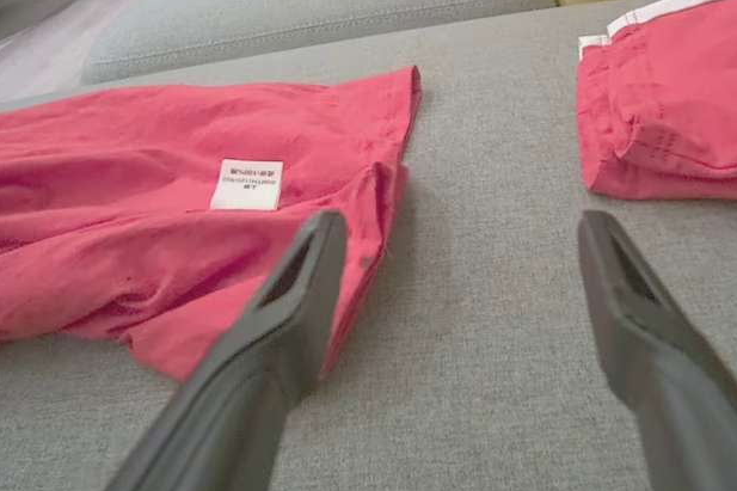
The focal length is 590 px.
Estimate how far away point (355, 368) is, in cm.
20.7
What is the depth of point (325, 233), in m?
0.098
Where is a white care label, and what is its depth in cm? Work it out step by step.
Pixel: (249, 184)
Edge pixels: (217, 183), (279, 186)
Size in the image = sqrt((279 - 217)^2 + (186 - 183)^2) = 62 px
Real size: about 2.8 cm
Depth = focal length * real size / size in the image = 590 * 2.8 / 62 = 26.6 cm
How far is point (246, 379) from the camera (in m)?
0.073
